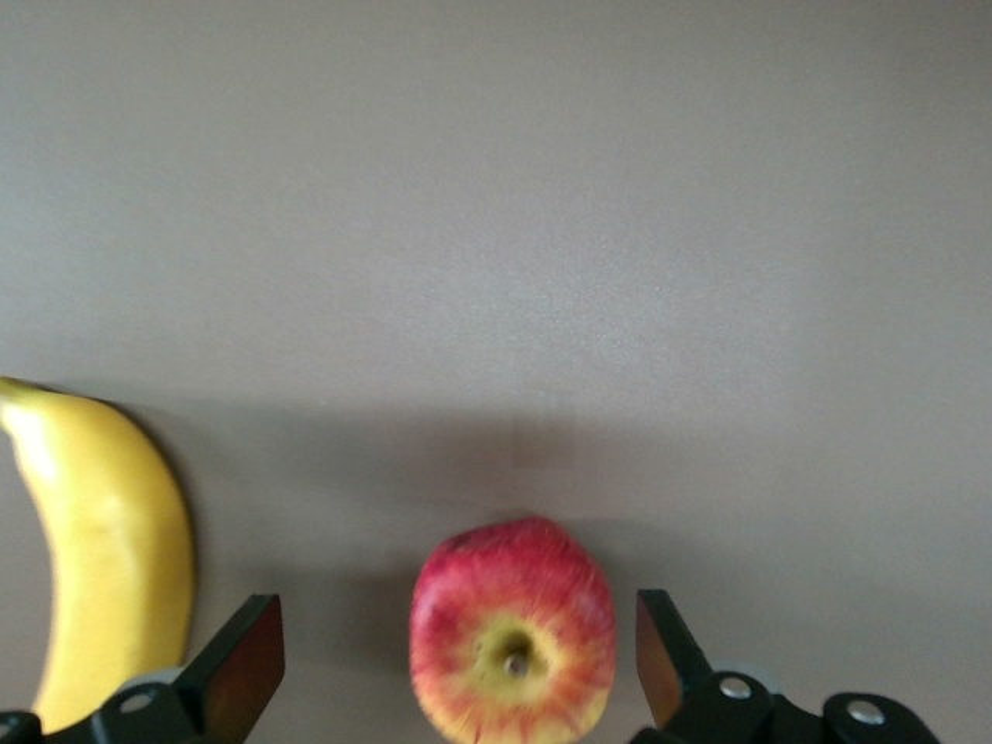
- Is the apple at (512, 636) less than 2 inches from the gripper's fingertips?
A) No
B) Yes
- B
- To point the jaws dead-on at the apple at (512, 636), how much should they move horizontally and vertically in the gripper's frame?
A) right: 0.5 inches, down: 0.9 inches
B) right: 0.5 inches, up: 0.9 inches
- A
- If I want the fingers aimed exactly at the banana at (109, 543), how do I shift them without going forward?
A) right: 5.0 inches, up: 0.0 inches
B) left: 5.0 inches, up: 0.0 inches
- B
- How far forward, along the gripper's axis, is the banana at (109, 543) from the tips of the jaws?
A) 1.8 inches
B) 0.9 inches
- A
